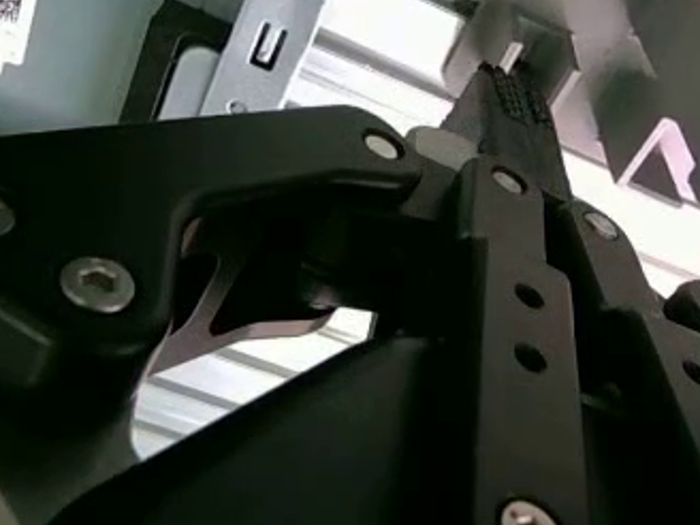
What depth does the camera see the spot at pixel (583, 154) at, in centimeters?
I'd estimate 39.3 centimeters.
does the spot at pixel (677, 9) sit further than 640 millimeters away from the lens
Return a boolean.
false
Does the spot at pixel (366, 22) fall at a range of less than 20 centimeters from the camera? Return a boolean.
false
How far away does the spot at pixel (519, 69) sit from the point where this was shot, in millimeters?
I'd estimate 352 millimeters.
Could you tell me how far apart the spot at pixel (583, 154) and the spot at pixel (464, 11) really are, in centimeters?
It comes to 9.3 centimeters.
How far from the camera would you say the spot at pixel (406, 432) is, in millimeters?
Somewhere near 80 millimeters.
